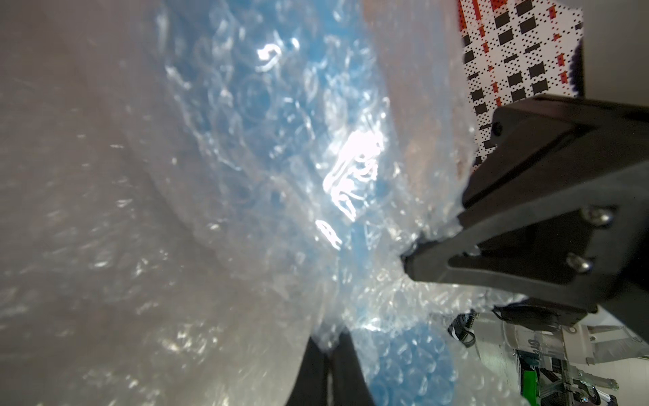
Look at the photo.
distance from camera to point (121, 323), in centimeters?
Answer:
9.5 cm
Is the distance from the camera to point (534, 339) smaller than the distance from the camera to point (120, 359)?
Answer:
no
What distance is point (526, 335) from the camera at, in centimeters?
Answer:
54.0 cm
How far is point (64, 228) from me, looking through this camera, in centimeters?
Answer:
8.5 cm
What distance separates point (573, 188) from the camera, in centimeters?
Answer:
7.5 cm
